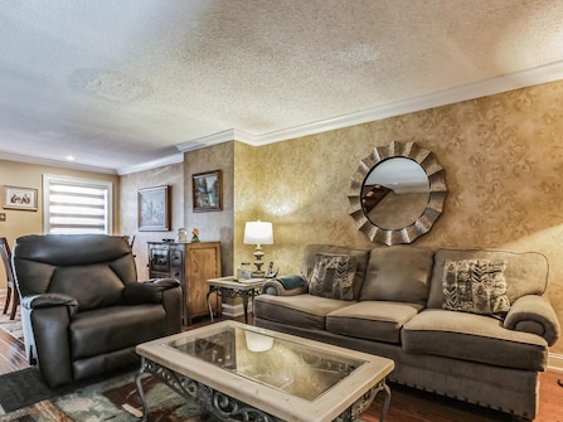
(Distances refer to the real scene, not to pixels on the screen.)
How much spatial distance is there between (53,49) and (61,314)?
5.94ft

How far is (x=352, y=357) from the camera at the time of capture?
1621 mm

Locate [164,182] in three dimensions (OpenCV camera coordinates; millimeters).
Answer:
(-1986, -477, 6006)

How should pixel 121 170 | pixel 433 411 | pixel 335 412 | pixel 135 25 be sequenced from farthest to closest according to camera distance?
pixel 121 170 → pixel 135 25 → pixel 433 411 → pixel 335 412

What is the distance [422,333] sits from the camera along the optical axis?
1.90 metres

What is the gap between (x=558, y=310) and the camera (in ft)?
7.23

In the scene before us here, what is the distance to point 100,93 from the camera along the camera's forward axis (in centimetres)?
331

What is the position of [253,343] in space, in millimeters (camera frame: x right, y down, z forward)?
(-160, 836, 2012)

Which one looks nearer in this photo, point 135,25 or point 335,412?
point 335,412

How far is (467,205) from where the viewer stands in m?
2.70

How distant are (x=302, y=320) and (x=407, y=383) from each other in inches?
36.0

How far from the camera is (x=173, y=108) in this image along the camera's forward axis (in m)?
3.61

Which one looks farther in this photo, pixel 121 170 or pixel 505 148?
pixel 121 170

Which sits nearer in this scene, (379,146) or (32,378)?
(32,378)

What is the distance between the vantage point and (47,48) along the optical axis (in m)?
2.51

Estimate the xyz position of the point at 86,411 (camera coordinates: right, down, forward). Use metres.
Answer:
(-1.13, 1.19, 2.00)

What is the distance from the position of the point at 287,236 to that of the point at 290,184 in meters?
0.65

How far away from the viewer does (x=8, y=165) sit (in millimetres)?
6022

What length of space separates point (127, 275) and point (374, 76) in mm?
2820

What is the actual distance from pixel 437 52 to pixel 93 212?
6.85m

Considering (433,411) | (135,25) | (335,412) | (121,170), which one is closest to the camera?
(335,412)

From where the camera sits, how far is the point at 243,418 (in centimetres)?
133

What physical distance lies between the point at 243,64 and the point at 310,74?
0.53m
